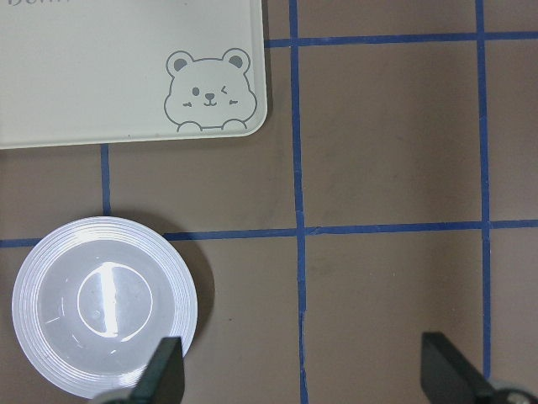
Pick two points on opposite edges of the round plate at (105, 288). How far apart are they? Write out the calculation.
Actual size ≈ 22.0 cm
Edge pixels: (24, 350), (179, 255)
Size in the image = √((179 - 24)² + (350 - 255)²) = 182 px
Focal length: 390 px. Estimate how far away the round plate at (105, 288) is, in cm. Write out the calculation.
Depth = focal length × actual size / size in the image = 390 × 22.0 / 182 = 47.1 cm
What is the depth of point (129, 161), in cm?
49.4
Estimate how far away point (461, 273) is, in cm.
50.2
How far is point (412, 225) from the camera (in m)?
0.500
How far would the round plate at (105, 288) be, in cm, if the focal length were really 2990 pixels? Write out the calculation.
Depth = focal length × actual size / size in the image = 2990 × 22.0 / 182 = 361.4 cm
